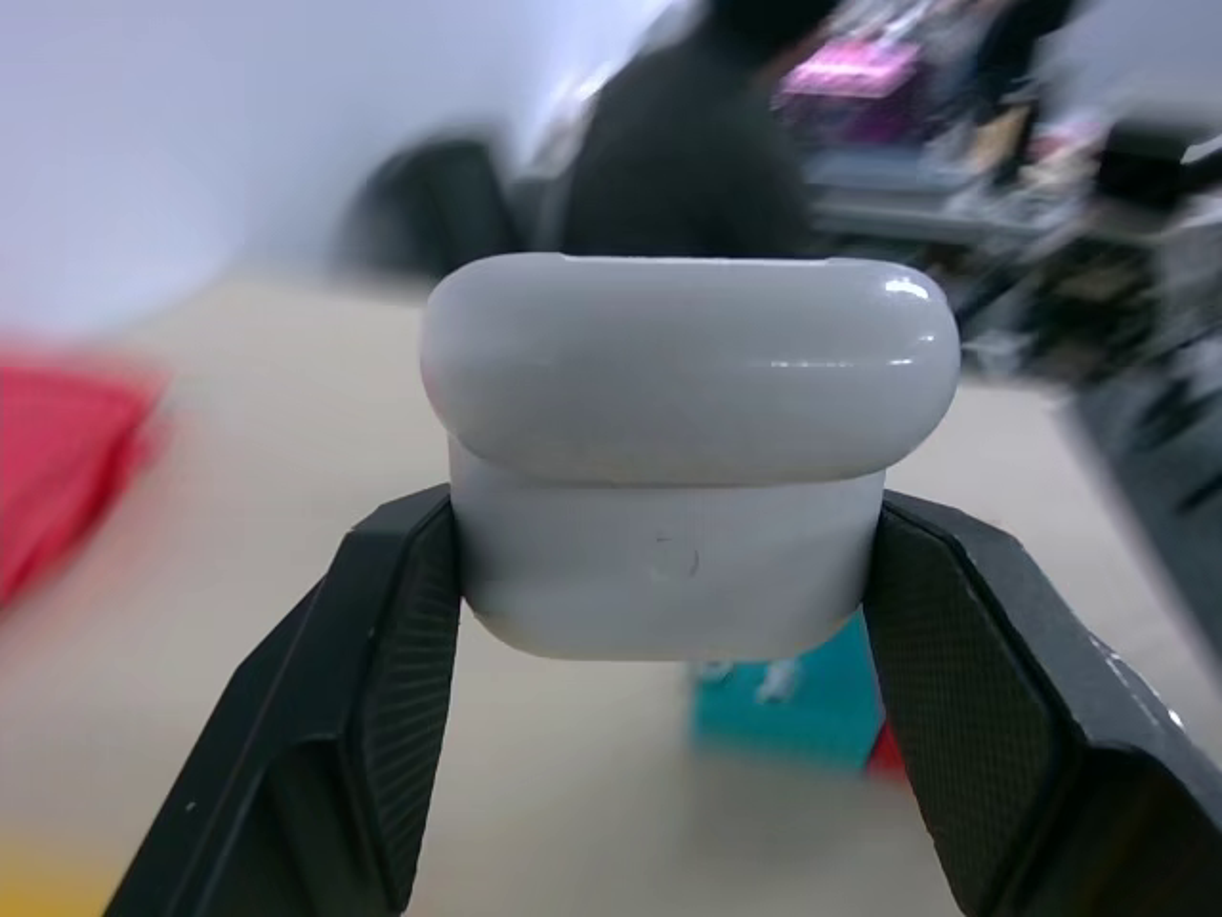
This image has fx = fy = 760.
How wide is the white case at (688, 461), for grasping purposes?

approx. 50 mm

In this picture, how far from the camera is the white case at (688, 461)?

approx. 78 mm

